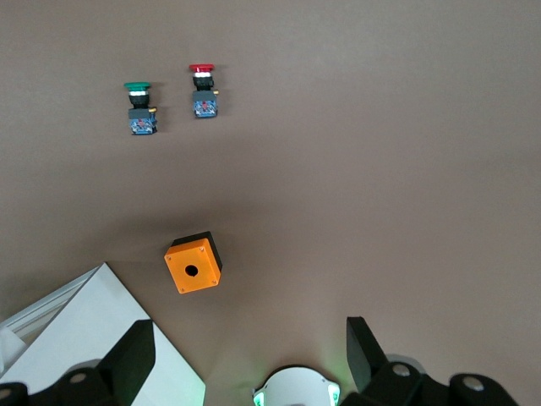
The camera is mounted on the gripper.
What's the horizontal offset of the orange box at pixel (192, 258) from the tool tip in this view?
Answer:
Left 0.120 metres.
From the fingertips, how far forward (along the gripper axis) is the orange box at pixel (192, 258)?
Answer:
About 0.379 metres.
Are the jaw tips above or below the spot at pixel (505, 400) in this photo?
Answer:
Above.
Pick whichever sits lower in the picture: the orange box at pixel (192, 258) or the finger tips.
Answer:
The finger tips.
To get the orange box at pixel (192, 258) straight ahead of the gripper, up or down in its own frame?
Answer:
Down.
